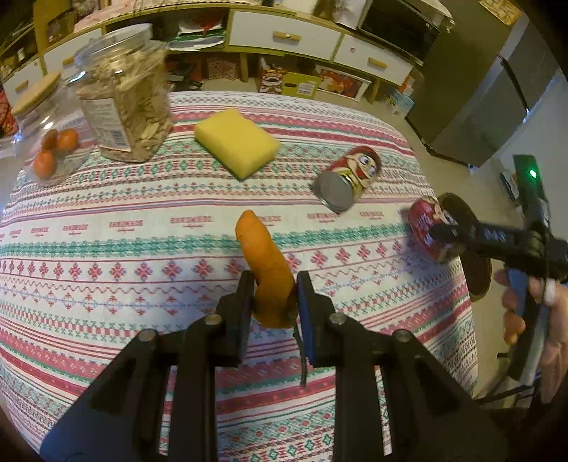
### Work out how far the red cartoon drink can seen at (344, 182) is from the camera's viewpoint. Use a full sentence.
Looking through the camera, the red cartoon drink can seen at (344, 182) is about 207 mm away.

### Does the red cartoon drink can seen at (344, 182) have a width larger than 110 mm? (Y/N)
N

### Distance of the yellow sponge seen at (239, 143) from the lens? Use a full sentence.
From the lens, the yellow sponge seen at (239, 143) is about 219 mm away.

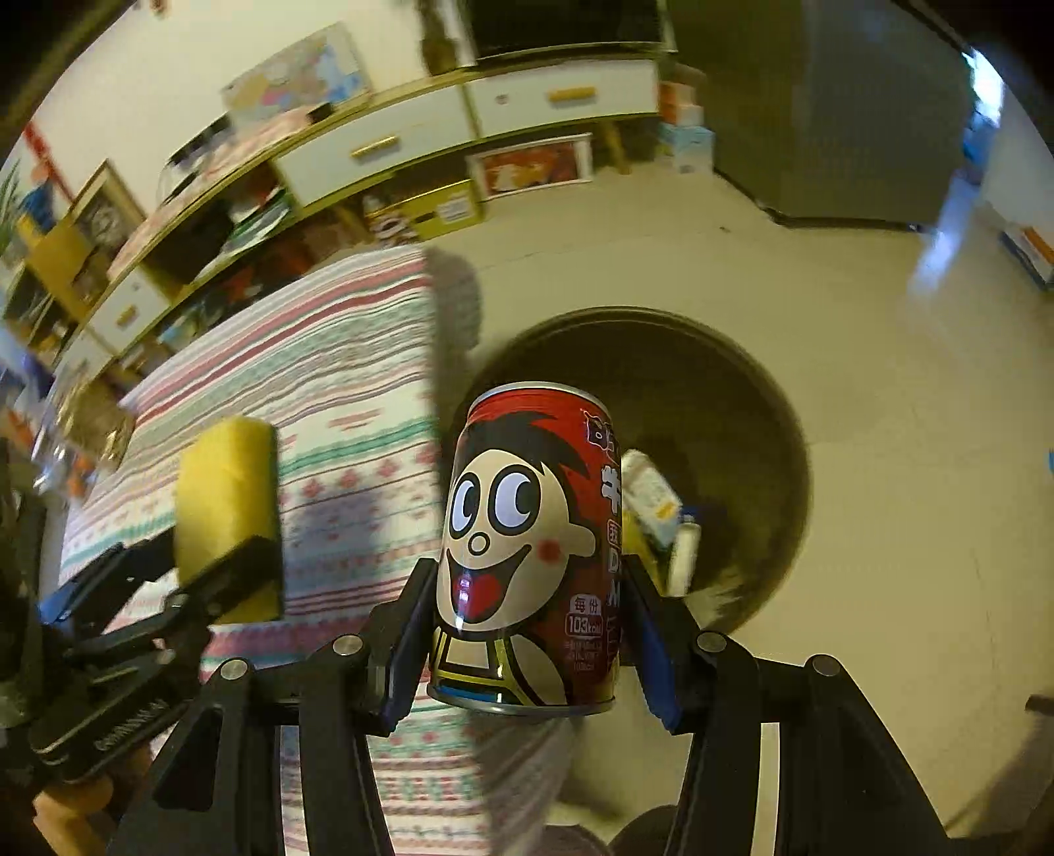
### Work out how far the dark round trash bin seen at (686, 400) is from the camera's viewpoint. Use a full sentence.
Looking through the camera, the dark round trash bin seen at (686, 400) is about 337 mm away.

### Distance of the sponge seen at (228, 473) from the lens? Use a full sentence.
From the lens, the sponge seen at (228, 473) is about 130 mm away.

